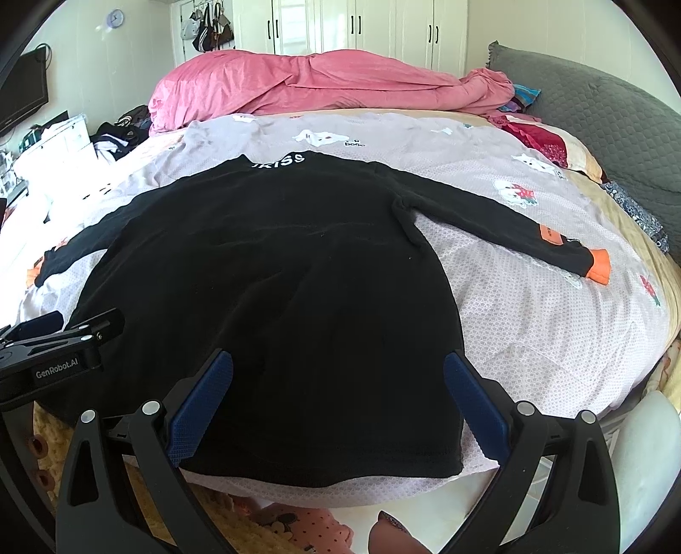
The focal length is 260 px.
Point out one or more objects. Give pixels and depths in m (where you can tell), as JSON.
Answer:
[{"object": "grey pillow", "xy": [596, 124]}, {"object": "pink duvet", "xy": [307, 81], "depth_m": 0.816}, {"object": "lilac patterned bedsheet", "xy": [532, 307], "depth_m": 0.199}]

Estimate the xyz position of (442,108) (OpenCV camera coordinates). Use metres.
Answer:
(0.486, -0.807, 0.963)

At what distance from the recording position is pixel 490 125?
0.924m

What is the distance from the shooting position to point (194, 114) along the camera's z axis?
0.865 meters

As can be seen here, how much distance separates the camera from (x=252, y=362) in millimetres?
171

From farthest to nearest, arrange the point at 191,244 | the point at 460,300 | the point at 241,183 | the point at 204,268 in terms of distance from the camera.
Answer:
1. the point at 241,183
2. the point at 191,244
3. the point at 204,268
4. the point at 460,300

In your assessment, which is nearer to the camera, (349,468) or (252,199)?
(349,468)

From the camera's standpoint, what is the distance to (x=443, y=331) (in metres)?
0.185

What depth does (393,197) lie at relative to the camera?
30.9 centimetres

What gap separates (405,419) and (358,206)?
24.1 cm

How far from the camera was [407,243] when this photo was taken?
0.860 feet

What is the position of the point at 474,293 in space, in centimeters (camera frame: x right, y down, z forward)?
(12.2, 1.2, 21.2)

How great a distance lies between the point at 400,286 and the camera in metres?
0.216

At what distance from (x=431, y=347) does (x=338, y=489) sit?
124 millimetres

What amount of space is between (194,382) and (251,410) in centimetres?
8.5

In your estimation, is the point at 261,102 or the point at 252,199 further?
the point at 261,102

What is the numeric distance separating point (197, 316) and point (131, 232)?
0.211 metres

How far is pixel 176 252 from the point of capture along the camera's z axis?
25.2 cm
